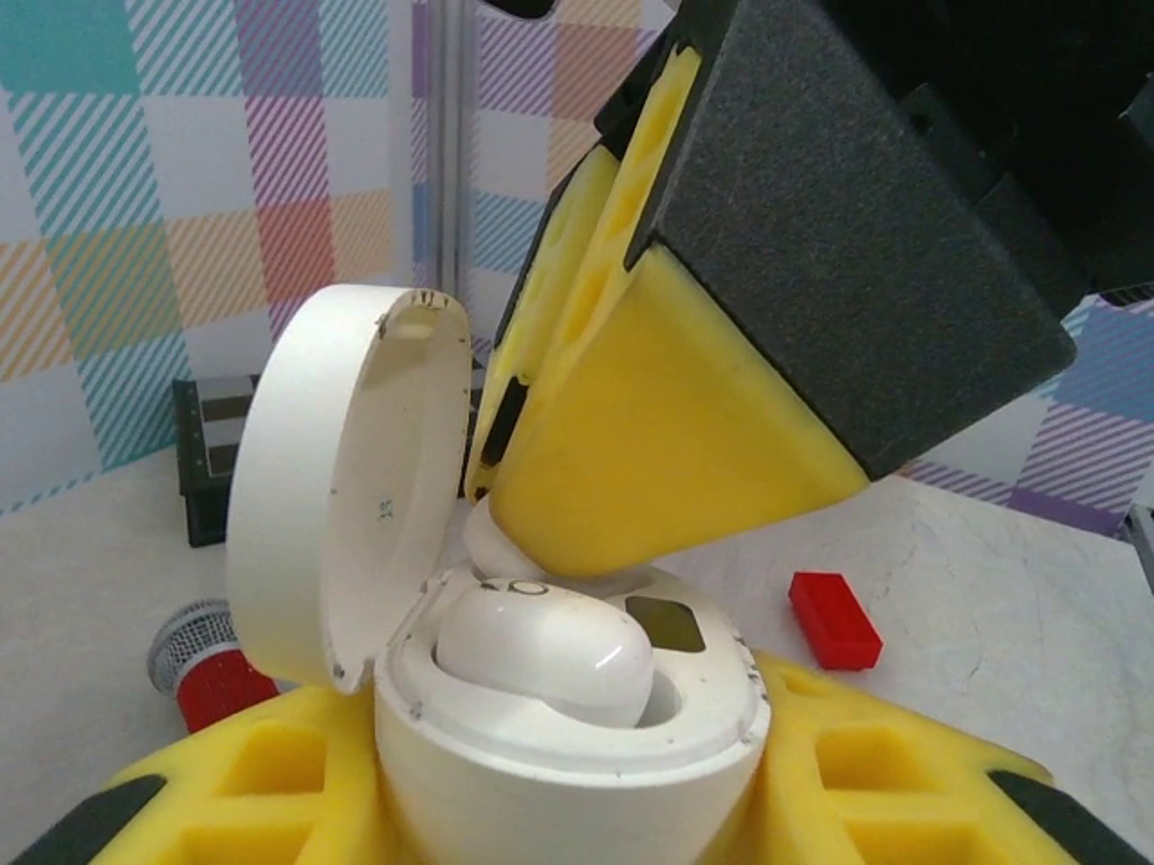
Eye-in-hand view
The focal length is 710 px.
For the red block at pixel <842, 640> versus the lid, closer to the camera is the lid.
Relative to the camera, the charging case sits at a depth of 2 in.
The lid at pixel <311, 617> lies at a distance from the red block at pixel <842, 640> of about 16 in.
